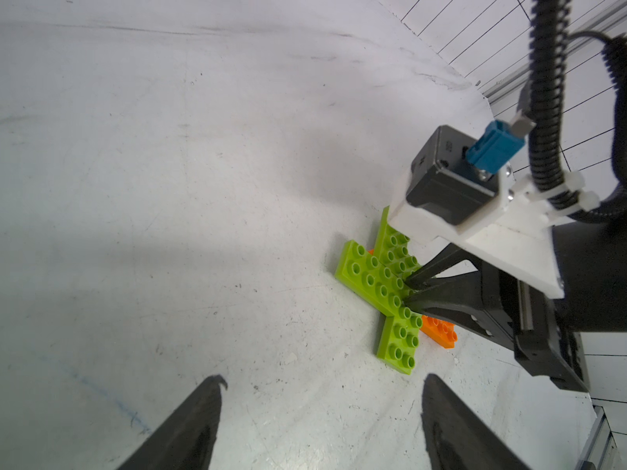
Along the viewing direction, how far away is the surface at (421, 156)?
5.2 inches.
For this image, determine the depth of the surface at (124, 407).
4.6 inches.
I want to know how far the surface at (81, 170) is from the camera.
5.1 inches.
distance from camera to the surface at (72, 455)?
4.1 inches.
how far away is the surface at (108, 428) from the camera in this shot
4.4 inches.
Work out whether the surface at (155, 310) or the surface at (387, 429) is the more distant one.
The surface at (387, 429).
